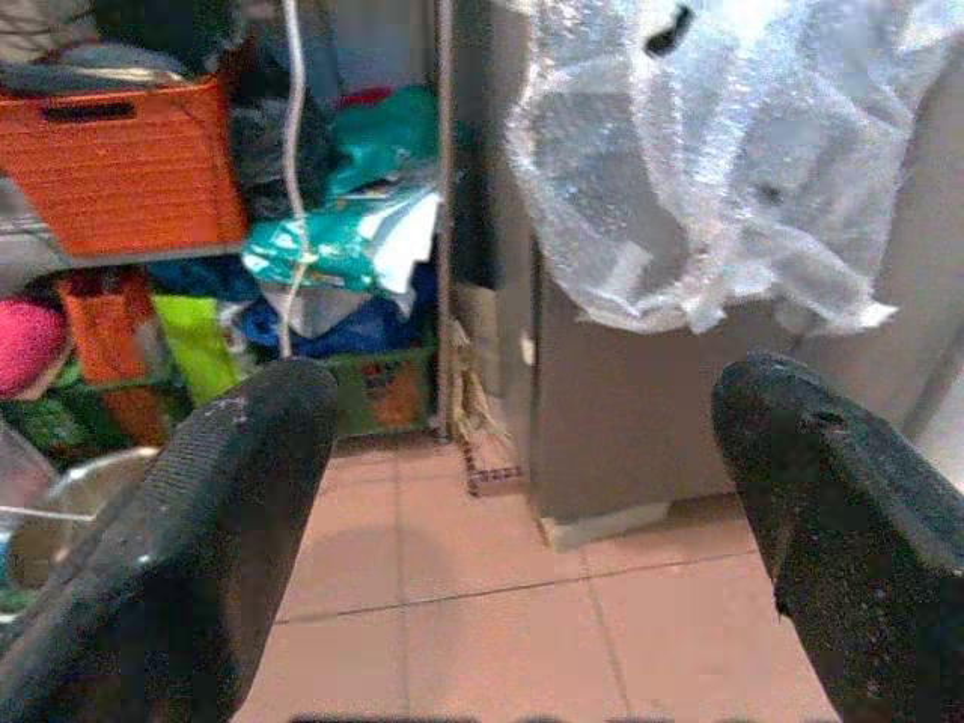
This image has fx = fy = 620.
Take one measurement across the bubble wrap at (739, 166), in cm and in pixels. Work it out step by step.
True size ≈ 36.5 cm
Opposite edges: (514, 166), (899, 166)
Size in the image = 899 − 514 = 385 px
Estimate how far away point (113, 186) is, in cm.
74.5
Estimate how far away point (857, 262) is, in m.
0.603
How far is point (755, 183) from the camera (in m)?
0.507
